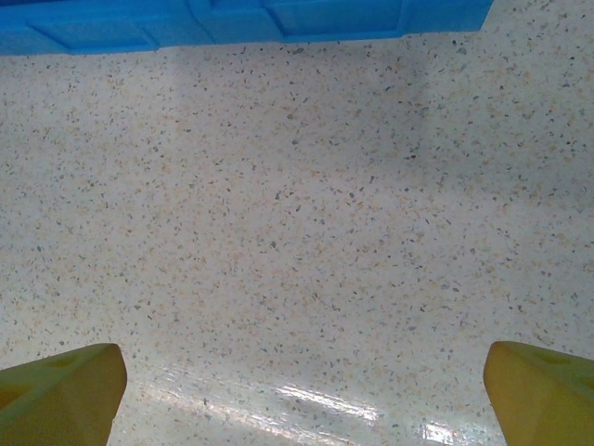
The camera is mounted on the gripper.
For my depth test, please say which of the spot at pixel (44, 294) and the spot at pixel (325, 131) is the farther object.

The spot at pixel (44, 294).

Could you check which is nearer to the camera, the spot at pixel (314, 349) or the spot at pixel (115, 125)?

The spot at pixel (314, 349).

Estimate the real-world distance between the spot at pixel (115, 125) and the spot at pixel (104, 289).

12.1 cm.

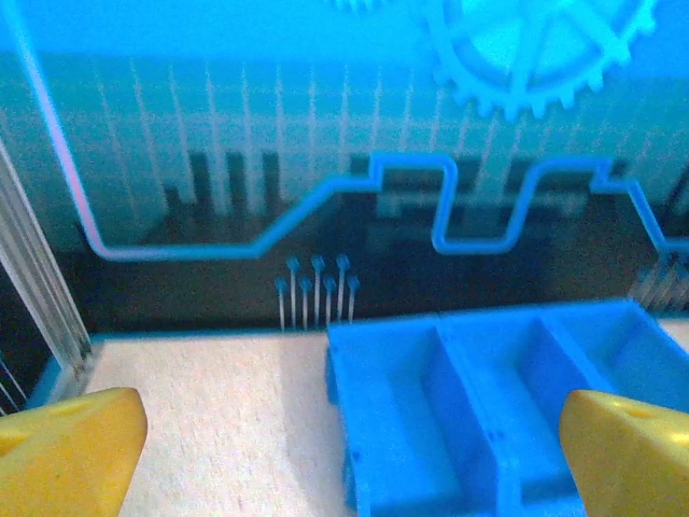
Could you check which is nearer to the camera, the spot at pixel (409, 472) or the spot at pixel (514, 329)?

The spot at pixel (409, 472).

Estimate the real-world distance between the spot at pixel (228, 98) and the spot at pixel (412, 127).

21.8 cm.

